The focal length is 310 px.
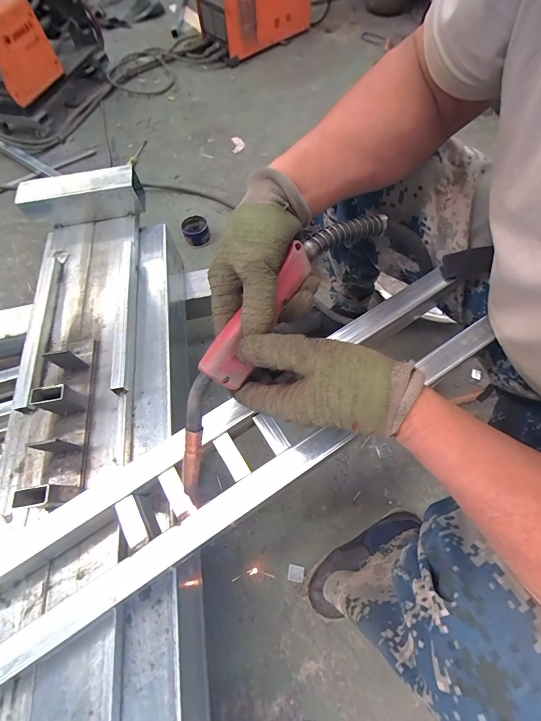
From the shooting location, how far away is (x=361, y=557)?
1.791ft

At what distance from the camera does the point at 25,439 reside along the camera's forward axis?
1.379 ft

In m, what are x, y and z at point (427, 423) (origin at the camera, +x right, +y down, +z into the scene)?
(0.108, 0.043, 0.216)

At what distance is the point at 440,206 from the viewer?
0.385 meters

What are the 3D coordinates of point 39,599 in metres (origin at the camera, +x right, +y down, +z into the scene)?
(-0.250, 0.259, 0.340)

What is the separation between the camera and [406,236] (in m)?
0.416

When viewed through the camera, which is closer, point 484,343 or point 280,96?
point 484,343

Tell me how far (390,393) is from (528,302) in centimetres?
15.5

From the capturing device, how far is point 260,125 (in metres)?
1.144

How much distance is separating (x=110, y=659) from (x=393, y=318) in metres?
0.475

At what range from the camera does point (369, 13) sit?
1.423 meters

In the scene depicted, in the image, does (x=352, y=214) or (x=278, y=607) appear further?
(x=278, y=607)

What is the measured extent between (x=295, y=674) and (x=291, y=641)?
0.146 feet

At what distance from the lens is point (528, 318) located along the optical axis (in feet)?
0.892

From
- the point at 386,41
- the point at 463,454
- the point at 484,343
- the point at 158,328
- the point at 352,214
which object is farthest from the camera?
the point at 386,41

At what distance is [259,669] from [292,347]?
61.8 cm

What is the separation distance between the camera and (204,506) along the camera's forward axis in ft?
1.040

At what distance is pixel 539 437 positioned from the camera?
32.5 centimetres

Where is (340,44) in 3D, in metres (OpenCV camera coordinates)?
(0.306, -1.385, 1.379)

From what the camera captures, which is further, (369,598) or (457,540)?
(369,598)

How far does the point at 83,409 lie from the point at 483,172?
589mm

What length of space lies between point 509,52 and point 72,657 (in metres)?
0.639

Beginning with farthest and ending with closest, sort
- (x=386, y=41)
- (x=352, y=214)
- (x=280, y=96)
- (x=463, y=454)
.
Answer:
(x=386, y=41), (x=280, y=96), (x=352, y=214), (x=463, y=454)
